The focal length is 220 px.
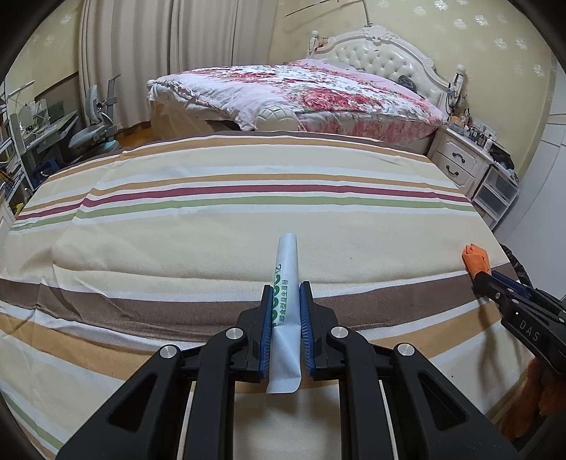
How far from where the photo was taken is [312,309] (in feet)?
0.316

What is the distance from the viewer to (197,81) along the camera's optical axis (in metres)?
0.676

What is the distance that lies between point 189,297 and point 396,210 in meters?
0.209

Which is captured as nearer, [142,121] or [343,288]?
[343,288]

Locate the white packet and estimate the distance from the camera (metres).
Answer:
(285,301), 0.110 metres

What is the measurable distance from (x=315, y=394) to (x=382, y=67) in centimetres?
251.4

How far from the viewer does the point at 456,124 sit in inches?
49.01

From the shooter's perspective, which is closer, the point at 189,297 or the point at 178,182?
the point at 189,297

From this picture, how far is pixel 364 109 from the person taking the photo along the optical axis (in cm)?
63.5

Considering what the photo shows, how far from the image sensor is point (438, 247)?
0.587 ft

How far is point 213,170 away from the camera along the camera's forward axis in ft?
0.738

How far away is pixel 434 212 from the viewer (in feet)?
0.709

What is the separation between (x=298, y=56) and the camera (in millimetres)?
2198

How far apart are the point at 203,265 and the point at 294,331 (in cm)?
8.1

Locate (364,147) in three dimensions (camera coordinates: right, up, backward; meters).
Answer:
(0.124, 0.142, -0.305)

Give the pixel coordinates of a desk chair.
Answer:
(92, 131)

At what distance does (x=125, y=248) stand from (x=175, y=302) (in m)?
0.073

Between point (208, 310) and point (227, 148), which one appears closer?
point (208, 310)

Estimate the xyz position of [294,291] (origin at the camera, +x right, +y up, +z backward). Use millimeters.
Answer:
(4, -29, -114)
